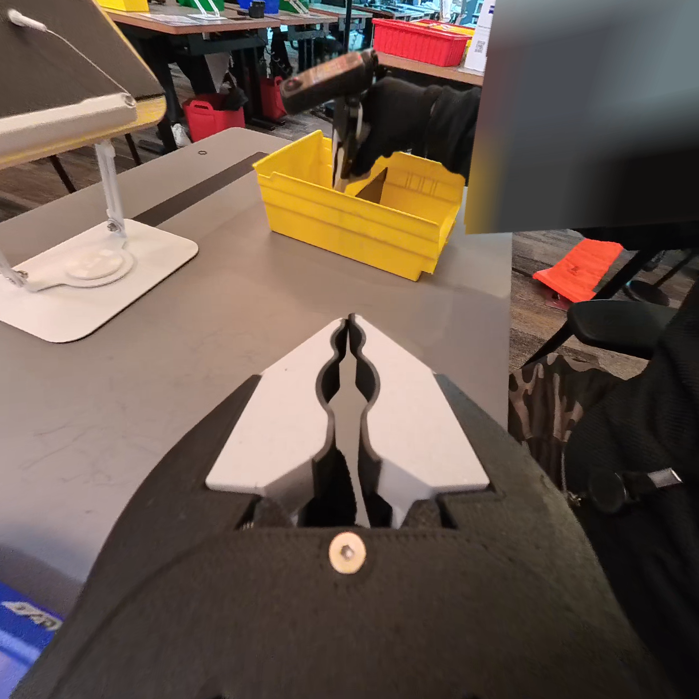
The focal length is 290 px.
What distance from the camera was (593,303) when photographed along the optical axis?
36.8 centimetres

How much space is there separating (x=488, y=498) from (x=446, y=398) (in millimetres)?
30

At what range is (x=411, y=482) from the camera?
0.064 meters

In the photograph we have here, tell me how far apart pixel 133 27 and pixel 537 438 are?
280.9 cm

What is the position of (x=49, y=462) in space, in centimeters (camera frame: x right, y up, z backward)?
(-25.6, -9.7, -25.0)

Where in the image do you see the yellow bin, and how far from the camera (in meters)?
(359,226), 0.423 meters

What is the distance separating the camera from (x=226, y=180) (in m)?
0.602

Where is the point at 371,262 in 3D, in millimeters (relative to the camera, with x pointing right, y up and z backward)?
(35, 138, -466)

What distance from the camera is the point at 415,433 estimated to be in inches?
2.95

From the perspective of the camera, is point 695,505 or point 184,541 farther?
point 695,505

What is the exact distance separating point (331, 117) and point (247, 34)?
123.5 centimetres

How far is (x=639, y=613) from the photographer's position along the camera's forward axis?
19.3 cm

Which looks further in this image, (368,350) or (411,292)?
(411,292)

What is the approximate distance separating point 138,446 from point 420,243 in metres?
0.396

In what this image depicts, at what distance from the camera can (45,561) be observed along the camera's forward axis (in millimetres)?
211

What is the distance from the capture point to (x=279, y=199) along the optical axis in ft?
1.455

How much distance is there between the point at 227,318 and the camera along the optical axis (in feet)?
1.219

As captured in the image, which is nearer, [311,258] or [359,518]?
[359,518]

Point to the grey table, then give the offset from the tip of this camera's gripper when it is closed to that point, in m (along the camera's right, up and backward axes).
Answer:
[151, 378], offset (-0.208, -0.046, -0.157)
